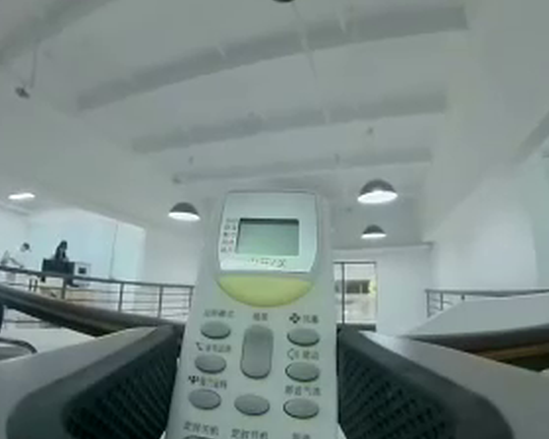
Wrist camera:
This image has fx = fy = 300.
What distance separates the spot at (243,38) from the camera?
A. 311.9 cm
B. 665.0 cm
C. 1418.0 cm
A.
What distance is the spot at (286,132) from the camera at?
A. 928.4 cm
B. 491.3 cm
B.
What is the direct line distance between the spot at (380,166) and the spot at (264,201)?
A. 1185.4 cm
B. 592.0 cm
B.
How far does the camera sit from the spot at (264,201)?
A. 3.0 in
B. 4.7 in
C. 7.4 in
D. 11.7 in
B.
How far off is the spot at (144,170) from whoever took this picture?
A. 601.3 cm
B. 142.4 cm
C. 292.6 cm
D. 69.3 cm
A.
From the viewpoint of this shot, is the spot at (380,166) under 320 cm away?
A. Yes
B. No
B.
